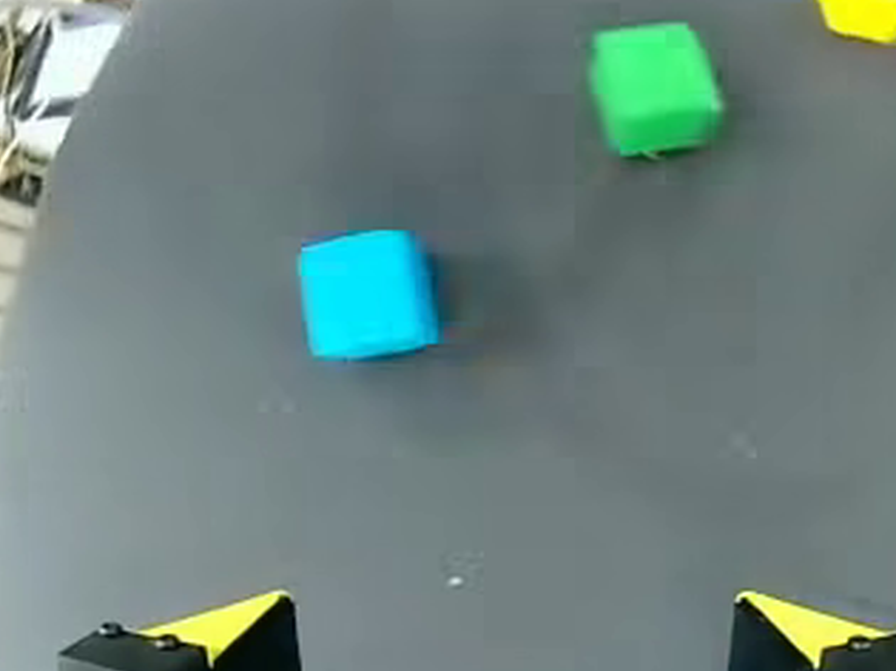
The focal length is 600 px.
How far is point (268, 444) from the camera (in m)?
0.183
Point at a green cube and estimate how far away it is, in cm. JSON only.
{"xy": [658, 86], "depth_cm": 15.2}
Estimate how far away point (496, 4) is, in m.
0.180
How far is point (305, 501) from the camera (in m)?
0.183
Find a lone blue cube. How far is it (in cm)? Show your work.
Pixel: (368, 291)
Edge pixels: (361, 231), (375, 356)
Apparent span = √((375 − 361)² + (356 − 231)²) = 126 px
True span ≈ 3.3 cm
Depth = focal length × true span ÷ apparent span = 600 × 3.3 ÷ 126 = 15.7 cm
